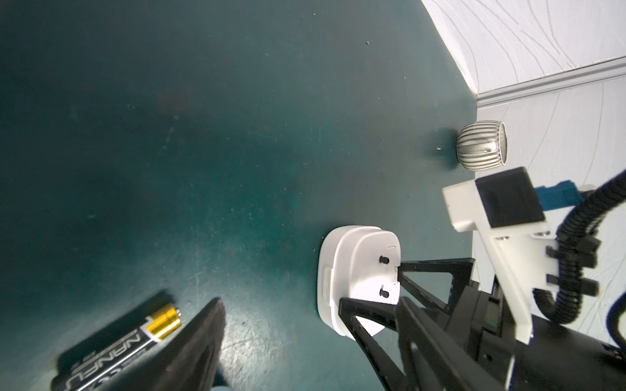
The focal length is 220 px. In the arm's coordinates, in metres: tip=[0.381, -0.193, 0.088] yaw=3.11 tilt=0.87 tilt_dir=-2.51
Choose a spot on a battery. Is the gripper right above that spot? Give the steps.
Battery: at (90, 372)
Spot straight below the gripper: (236, 269)
Gap right in the picture ≈ -0.071 m
Gap up in the picture ≈ -0.025 m
Picture right, in the arm's axes = (cos(yaw), sin(yaw)) = (cos(3.11), sin(3.11)) = (-1.000, 0.032)
Picture up, in the arm's axes = (-sin(yaw), cos(yaw)) = (-0.032, -1.000)
Move = gap right × picture right + gap up × picture up = -0.071 × (-1.000, 0.032) + (-0.025) × (-0.032, -1.000) = (0.072, 0.023) m
Target = tip + move = (0.381, -0.193) + (0.072, 0.023) = (0.453, -0.170) m
Length of the move = √(0.072² + 0.023²) = 0.076 m
Lined up (within 0.02 m)? 0.076 ≥ 0.02, so no
